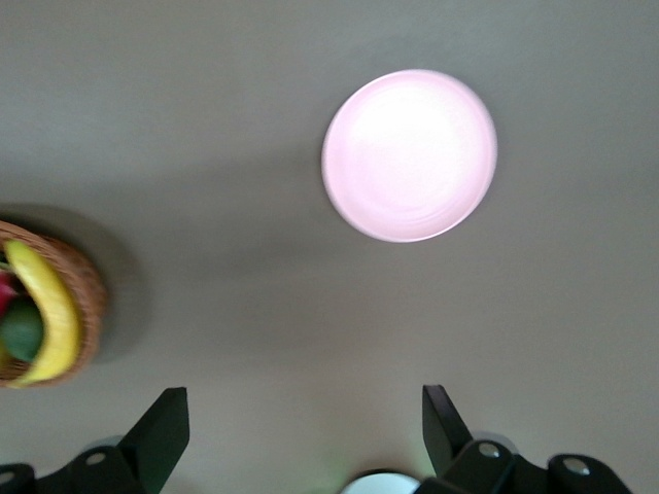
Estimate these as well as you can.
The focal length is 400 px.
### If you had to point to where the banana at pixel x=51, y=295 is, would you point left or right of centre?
left

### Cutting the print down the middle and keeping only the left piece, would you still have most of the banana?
yes

